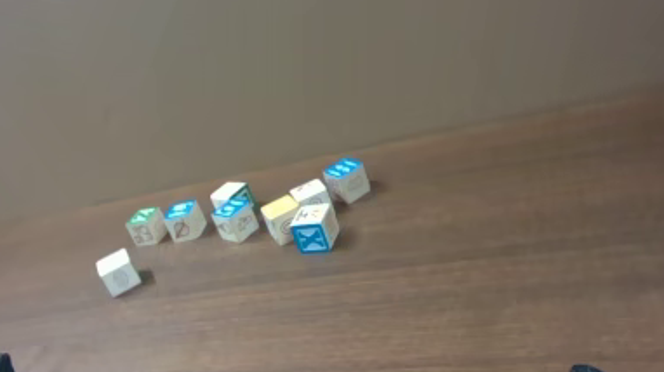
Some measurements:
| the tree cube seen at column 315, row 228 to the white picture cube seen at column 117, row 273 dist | 19.7 cm |
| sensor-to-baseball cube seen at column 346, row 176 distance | 53.3 cm |
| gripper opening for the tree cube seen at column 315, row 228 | 4.2 cm |
